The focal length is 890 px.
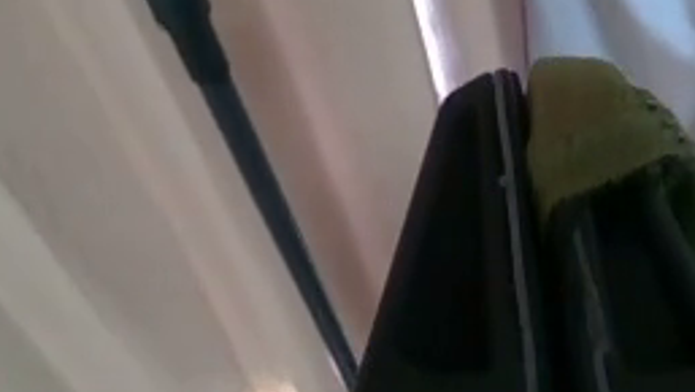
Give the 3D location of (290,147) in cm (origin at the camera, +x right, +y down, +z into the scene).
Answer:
(-5.4, -5.1, 89.6)

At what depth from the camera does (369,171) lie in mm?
922

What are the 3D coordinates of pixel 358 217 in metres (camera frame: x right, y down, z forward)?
(0.015, 0.022, 0.983)

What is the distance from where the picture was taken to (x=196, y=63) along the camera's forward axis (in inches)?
21.80

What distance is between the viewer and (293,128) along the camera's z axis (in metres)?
0.883

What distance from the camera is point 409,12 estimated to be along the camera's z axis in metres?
0.759

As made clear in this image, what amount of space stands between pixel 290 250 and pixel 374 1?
0.231 meters

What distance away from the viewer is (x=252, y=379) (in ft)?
3.848

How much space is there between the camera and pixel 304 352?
1093 mm

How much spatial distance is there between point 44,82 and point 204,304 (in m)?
0.352

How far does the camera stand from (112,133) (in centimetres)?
84.3

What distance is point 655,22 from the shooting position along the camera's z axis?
65.5 cm

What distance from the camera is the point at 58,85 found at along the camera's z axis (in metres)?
0.788

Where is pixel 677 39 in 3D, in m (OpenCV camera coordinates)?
(0.255, -0.122, 0.649)
